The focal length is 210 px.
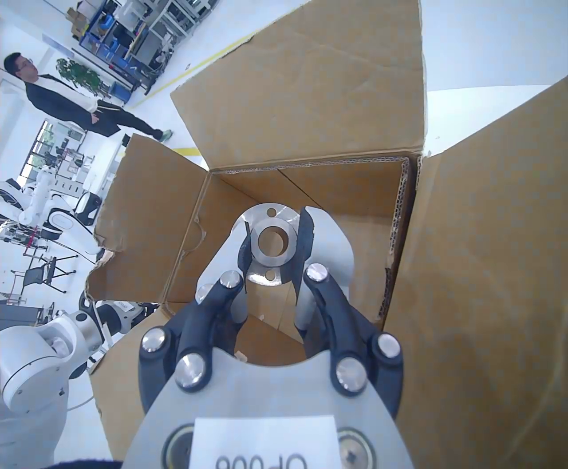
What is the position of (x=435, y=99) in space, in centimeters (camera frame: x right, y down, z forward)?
(25.3, -20.0, 31.1)

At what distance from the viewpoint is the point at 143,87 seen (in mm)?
4670

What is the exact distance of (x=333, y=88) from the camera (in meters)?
0.17

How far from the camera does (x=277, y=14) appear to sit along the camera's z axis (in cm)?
203.2

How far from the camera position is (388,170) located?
0.18 m

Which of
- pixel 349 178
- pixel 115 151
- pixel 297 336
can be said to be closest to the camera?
pixel 349 178

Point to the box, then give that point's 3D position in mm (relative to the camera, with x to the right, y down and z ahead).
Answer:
(310, 89), at (31, -116, 176)

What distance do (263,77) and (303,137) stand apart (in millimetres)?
65

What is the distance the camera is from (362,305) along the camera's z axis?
29.5 cm

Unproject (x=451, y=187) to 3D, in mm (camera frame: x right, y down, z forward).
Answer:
(106, -23, 121)

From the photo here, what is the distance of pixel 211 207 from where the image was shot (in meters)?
0.35

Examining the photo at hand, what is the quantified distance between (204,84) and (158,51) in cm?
570.1

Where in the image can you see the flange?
[266, 212]

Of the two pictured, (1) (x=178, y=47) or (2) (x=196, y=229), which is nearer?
(2) (x=196, y=229)

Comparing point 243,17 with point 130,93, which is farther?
point 130,93

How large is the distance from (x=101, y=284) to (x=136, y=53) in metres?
5.63

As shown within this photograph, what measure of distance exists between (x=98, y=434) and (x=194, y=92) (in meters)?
2.89

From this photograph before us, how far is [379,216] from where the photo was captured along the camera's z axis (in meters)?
0.31

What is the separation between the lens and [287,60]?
0.17 meters
